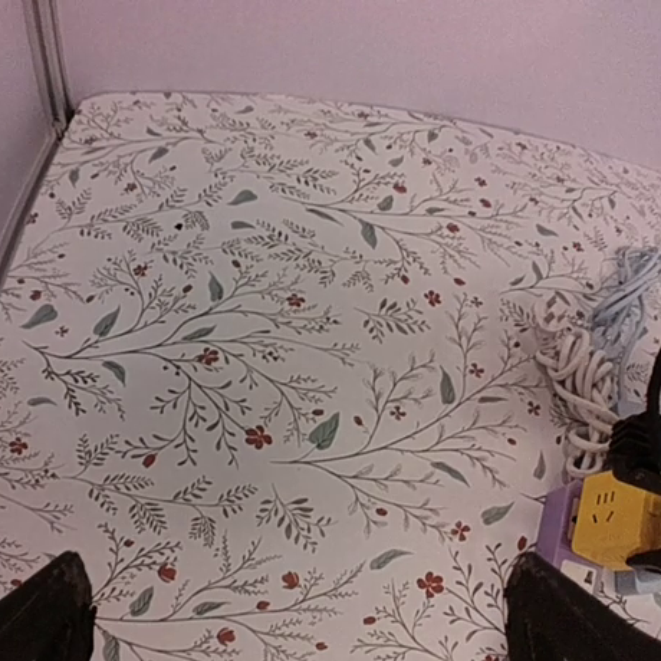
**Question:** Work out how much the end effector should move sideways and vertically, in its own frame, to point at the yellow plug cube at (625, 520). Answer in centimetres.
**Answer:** right by 20.9 centimetres, then down by 12.4 centimetres

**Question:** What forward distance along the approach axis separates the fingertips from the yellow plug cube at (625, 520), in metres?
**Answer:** approximately 0.116 metres

